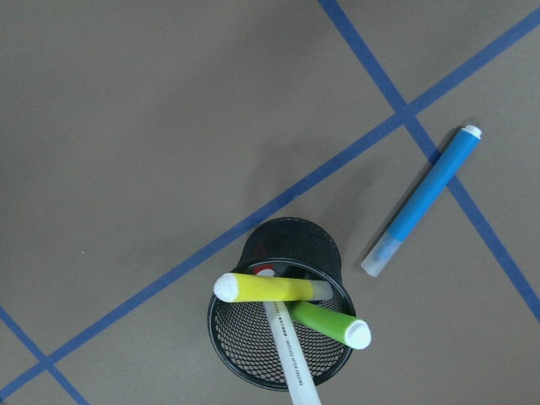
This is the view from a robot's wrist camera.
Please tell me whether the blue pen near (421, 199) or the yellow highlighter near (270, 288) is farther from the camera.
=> The blue pen
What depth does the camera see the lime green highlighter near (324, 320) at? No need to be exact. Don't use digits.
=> Twenty-three centimetres
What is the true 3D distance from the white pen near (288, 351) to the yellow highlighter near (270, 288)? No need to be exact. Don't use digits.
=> Four centimetres
